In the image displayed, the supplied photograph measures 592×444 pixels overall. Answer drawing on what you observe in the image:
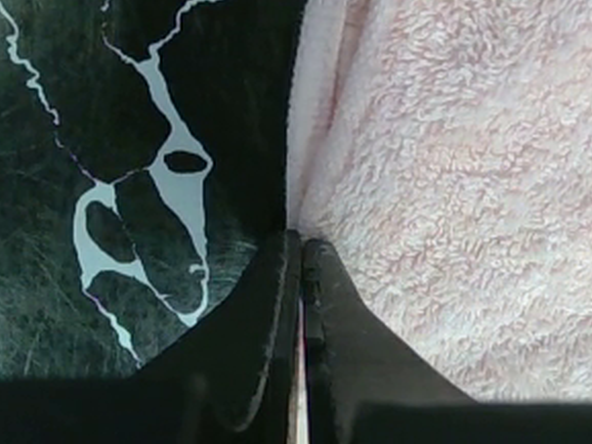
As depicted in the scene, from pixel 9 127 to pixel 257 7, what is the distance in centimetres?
4.5

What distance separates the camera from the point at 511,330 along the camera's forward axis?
0.172 m

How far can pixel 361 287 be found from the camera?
16.0 centimetres

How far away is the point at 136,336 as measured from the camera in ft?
0.527

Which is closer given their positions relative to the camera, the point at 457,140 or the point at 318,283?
the point at 318,283

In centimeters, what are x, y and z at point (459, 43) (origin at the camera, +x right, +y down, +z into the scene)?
(2.8, -3.0, 13.2)

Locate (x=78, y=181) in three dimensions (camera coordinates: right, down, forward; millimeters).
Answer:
(-37, -7, 138)

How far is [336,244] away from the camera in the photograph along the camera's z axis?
0.153m

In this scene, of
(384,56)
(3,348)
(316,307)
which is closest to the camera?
(316,307)

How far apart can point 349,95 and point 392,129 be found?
0.035 feet

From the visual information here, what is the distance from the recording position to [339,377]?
3.33 inches

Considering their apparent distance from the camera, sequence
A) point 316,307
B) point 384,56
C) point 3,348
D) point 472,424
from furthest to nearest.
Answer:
1. point 3,348
2. point 384,56
3. point 316,307
4. point 472,424

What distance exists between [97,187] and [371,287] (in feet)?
0.187

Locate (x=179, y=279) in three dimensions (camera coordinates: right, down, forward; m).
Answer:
(-0.022, 0.011, 0.154)

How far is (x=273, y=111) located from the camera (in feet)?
0.448

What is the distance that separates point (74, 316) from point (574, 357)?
4.24 inches

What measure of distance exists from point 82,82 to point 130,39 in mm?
11

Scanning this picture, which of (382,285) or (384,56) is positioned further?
(382,285)

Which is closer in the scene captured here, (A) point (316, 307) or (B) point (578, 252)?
(A) point (316, 307)

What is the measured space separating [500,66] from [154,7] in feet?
0.195

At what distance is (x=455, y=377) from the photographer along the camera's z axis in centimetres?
17.7

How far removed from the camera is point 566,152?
14.8 cm

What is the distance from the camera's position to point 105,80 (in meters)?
0.128
